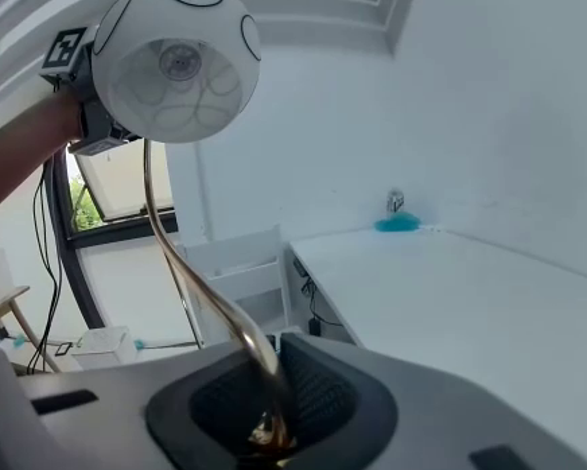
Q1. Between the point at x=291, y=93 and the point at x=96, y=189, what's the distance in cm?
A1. Straight line: 135.3 cm.

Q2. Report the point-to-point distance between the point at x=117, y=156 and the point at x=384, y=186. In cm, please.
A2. I'd say 152.9 cm.

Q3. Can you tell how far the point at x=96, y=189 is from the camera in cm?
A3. Somewhere near 98.8 cm.

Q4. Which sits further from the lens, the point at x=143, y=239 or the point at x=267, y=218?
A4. The point at x=143, y=239 is the farther one.

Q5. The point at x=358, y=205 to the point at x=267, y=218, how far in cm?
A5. roughly 40.8 cm

